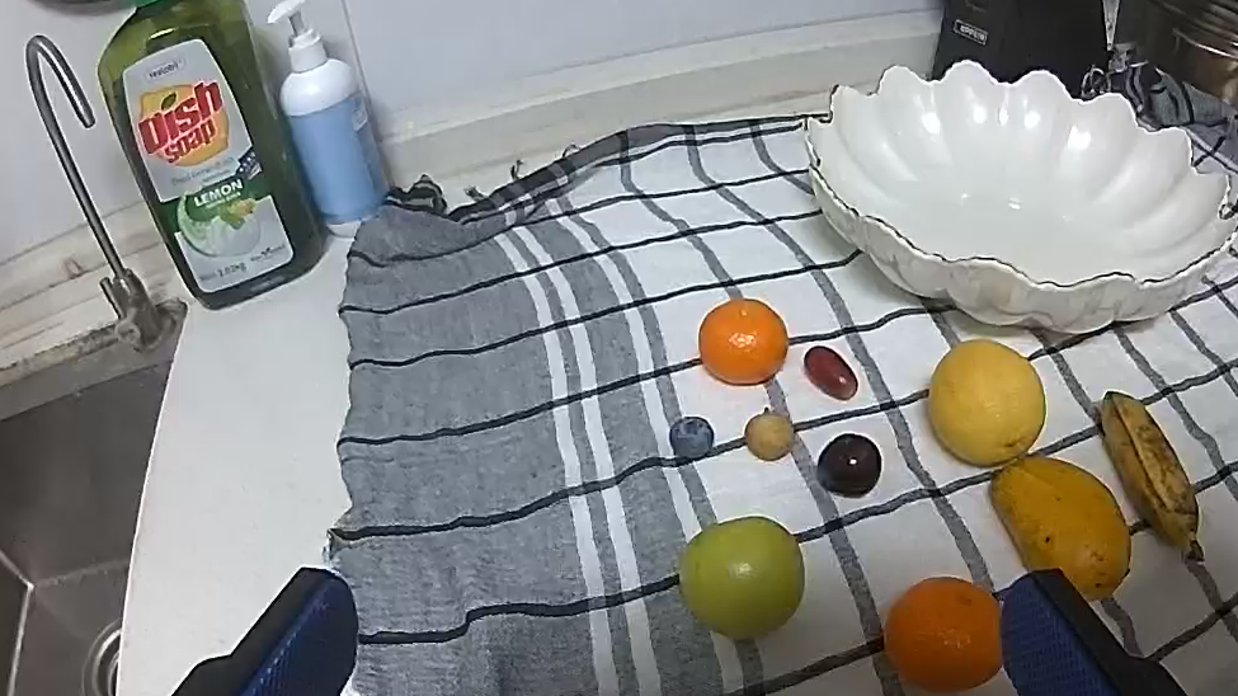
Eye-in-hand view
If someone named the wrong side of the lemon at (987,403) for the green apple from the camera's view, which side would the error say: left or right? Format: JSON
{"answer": "right"}
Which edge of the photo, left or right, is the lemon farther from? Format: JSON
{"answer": "left"}
